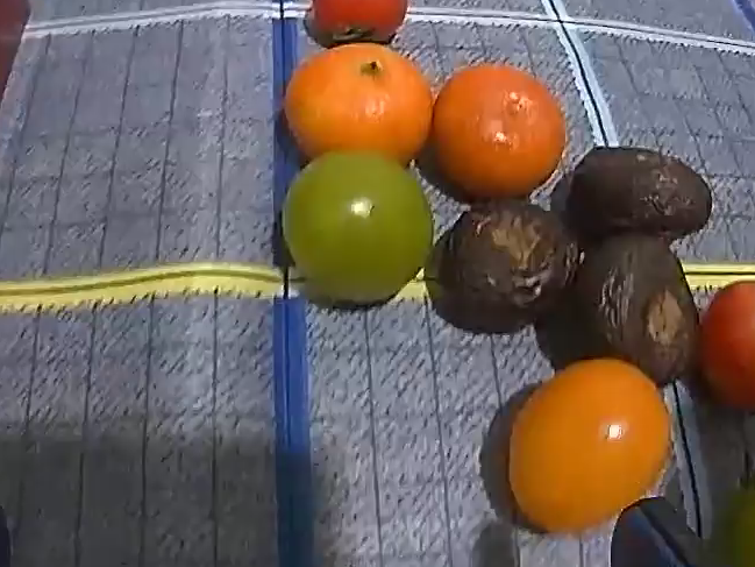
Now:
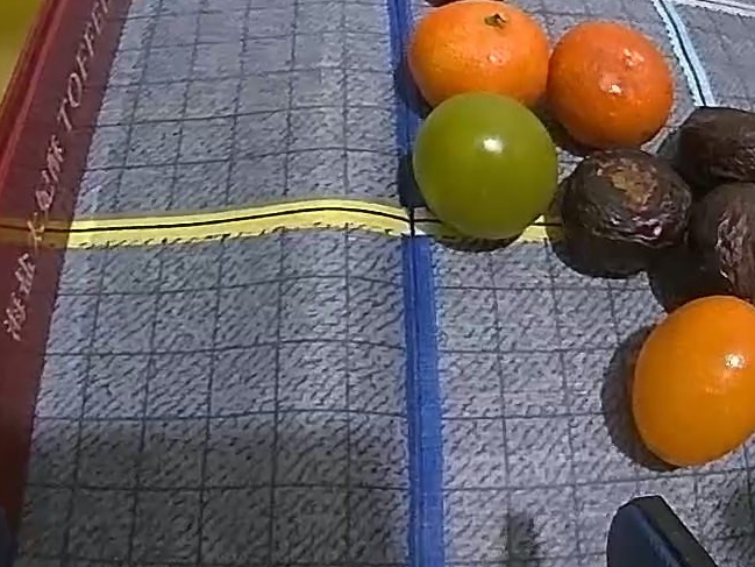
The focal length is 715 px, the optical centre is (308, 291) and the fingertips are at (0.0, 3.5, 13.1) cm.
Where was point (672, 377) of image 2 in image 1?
[549, 446]
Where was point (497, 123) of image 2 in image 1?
[366, 185]
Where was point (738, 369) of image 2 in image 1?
[617, 438]
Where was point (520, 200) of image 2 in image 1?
[390, 264]
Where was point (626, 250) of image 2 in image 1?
[506, 310]
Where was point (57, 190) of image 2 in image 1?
out of view
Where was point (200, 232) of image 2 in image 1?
[74, 298]
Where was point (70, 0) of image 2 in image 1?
out of view
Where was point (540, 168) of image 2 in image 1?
[412, 229]
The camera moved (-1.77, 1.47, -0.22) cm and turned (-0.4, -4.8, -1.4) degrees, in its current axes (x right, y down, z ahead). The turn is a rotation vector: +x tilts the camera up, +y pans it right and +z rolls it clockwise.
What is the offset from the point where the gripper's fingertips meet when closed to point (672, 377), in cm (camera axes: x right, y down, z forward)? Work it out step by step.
Same point in image 1: (549, 446)
Lens distortion: large, but it mostly cancels out here
Corrected for the turn = (549, 446) rotated by (0.4, 4.8, 1.4) degrees = (613, 452)
Parallax in y = 452 − 377 = 75 px
Pixels from centre = 452 − 291 = 161 px
Depth = (focal length × move down − pixels from centre × move ahead) ÷ parallax = (715 × 1.47 − 161 × (-0.22)) ÷ 75 = (1051.05 − (-35.42)) ÷ 75 = 1086.47 ÷ 75 = 14.5 cm
Right of the camera ≈ 8.2 cm
Down from the camera ≈ 1.9 cm
From the fingertips = (right, down, depth) − fingertips = (8.2, 1.9, 14.5) − (0.0, 3.5, 13.1) = (8.2, -1.6, 1.4) cm
Is that point where the fingertips would close? no
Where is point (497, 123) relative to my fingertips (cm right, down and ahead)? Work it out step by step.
Same point in image 1: (366, 185)
Lens distortion: too large to triangulate
Depth ≈ 16.0 cm
Right of the camera ≈ 4.4 cm
Down from the camera ≈ -3.9 cm
From the fingertips = (right, down, depth) − fingertips = (4.4, -3.9, 16.0) − (0.0, 3.5, 13.1) = (4.4, -7.4, 2.9) cm
Is that point where the fingertips would close? no
